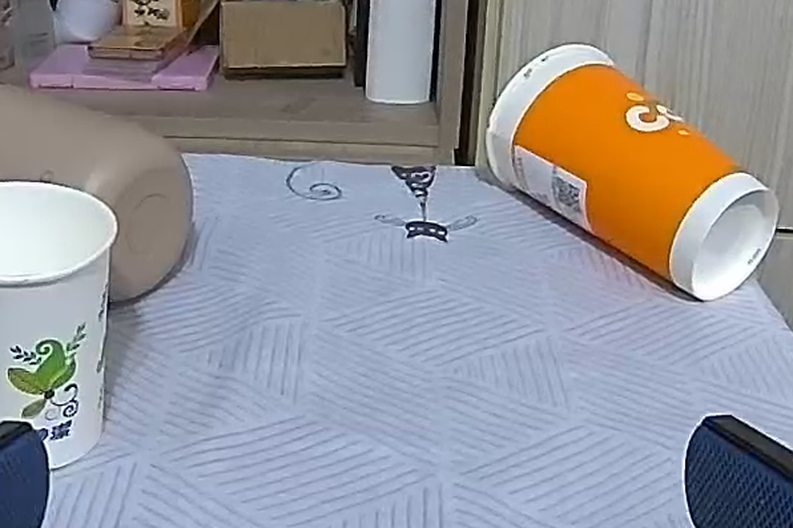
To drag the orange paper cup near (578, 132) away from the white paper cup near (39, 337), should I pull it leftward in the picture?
no
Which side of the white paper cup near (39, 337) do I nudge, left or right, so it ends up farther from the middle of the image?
right
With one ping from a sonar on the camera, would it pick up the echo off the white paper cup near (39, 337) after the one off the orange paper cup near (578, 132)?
no
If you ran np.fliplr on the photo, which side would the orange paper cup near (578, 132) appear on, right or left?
left
